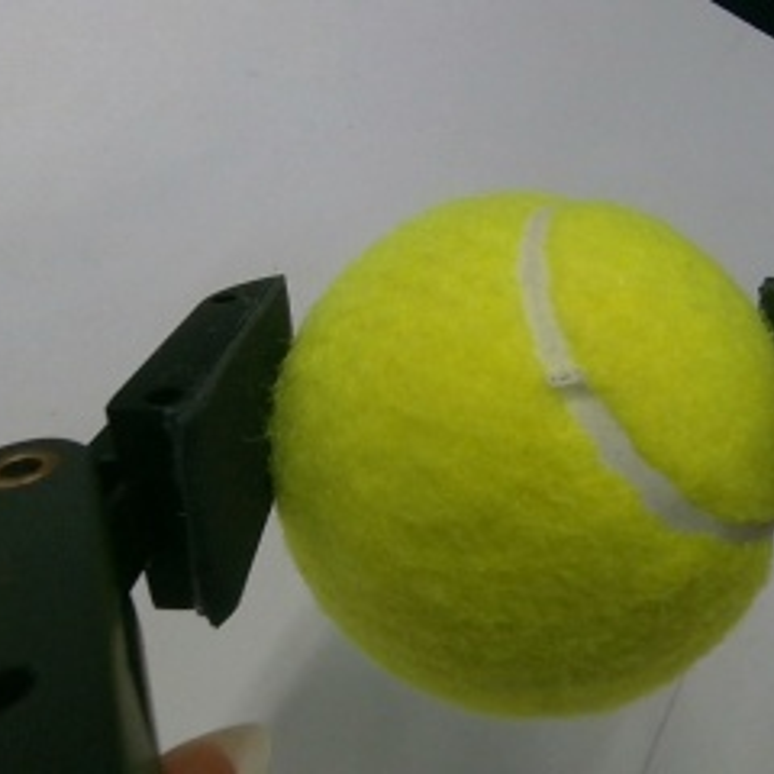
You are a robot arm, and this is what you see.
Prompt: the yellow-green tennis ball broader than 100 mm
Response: no

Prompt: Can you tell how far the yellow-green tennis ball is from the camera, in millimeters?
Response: 71 mm

